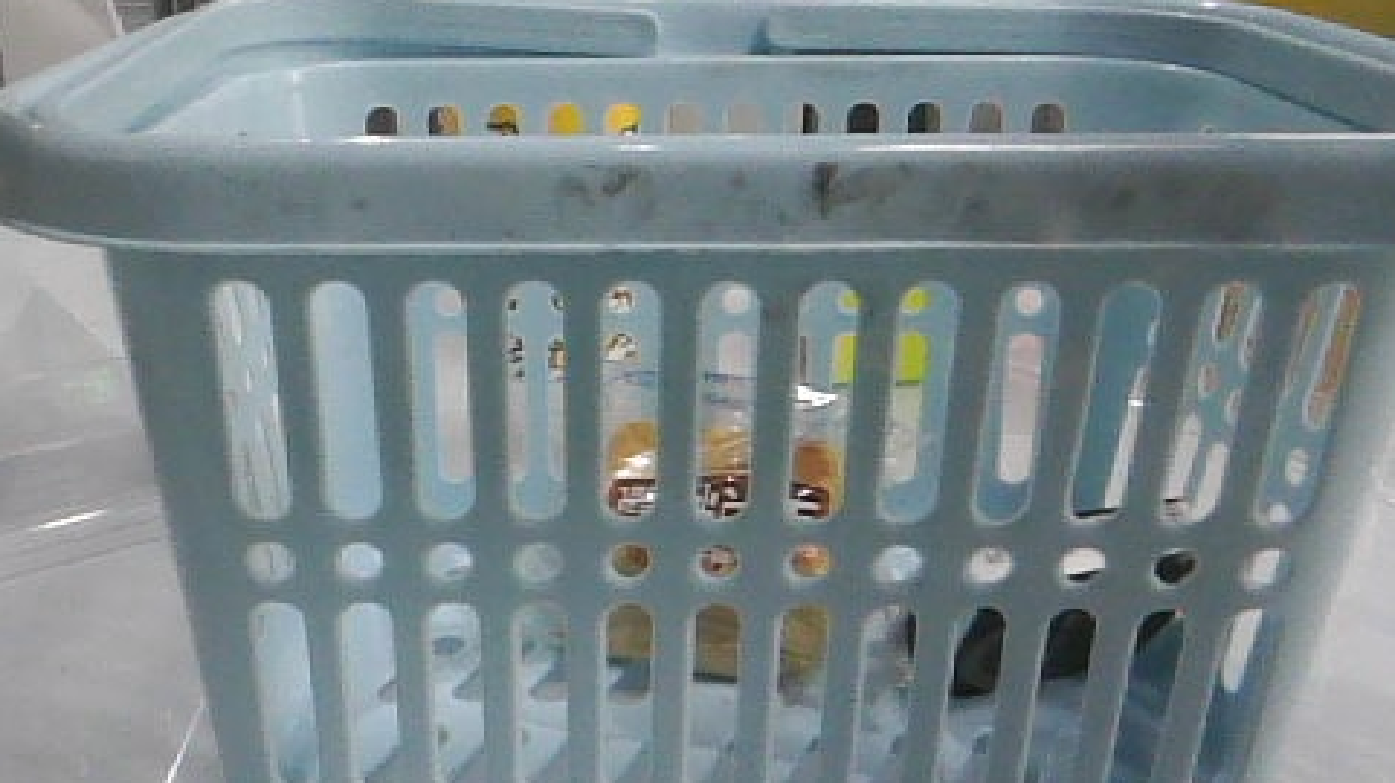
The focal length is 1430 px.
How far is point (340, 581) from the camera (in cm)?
30.6
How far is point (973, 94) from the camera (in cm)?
44.8
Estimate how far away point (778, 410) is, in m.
0.284
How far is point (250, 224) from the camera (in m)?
0.249
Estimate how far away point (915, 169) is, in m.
0.244
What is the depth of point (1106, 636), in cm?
30.9
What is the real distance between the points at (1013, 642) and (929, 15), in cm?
22.6
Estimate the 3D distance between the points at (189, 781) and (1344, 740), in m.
0.317
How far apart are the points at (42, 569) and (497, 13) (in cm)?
24.2
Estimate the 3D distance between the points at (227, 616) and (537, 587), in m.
0.069
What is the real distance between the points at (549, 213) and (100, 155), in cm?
7.9
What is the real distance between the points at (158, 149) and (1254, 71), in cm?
29.5
